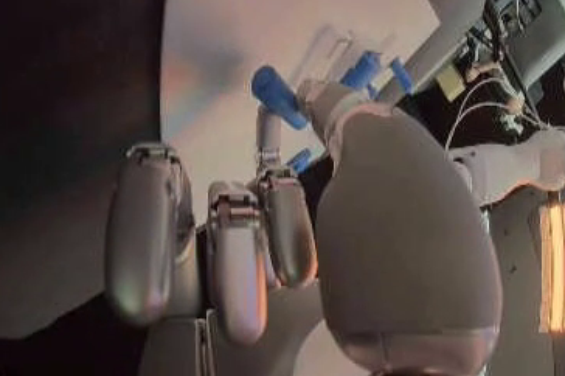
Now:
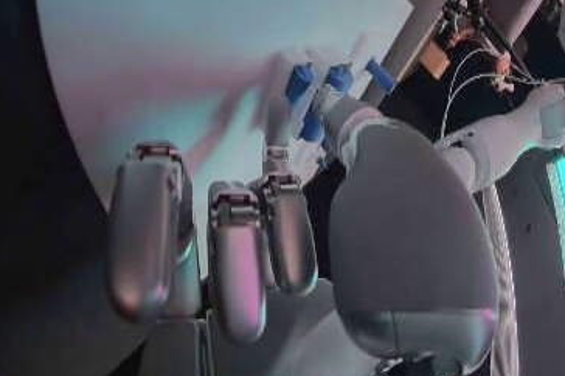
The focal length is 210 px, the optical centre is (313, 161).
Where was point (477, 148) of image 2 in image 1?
[476, 169]
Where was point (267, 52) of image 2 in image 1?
[320, 21]
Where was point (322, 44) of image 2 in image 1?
[360, 30]
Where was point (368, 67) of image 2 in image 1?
[392, 65]
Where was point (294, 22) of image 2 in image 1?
[345, 3]
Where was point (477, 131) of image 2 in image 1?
[479, 152]
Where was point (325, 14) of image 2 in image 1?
[368, 5]
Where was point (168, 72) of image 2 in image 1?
[248, 7]
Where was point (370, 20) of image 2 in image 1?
[401, 23]
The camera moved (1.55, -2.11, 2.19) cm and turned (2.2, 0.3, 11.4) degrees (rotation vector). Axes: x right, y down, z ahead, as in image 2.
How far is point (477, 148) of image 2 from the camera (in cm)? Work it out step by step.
Match in image 1: (476, 169)
Lens distortion: too large to triangulate
Depth ≈ 32.8 cm
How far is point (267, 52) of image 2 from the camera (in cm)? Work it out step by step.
Match in image 1: (320, 21)
Lens distortion: too large to triangulate
Depth ≈ 11.2 cm
